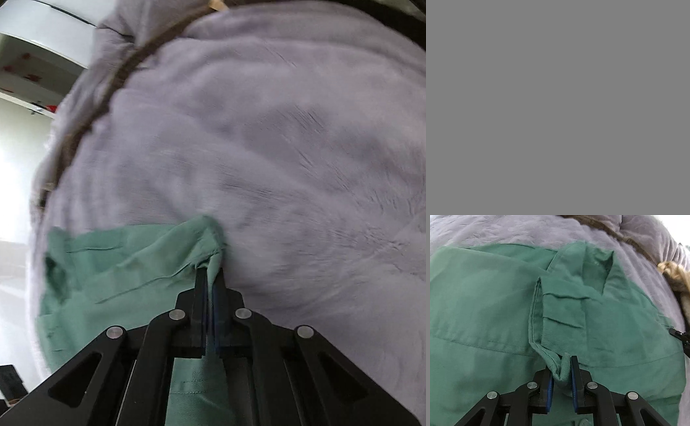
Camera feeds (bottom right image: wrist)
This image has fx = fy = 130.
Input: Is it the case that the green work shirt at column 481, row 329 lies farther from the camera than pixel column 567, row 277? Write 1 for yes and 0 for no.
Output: 0
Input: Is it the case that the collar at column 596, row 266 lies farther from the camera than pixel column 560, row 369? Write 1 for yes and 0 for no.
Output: 1
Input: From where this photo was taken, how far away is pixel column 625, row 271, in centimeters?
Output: 27.6 cm
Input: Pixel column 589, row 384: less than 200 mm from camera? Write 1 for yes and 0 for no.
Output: 1
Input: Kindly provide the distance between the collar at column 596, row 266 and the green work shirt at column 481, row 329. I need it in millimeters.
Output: 220 mm
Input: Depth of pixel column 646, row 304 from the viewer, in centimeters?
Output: 25.0 cm
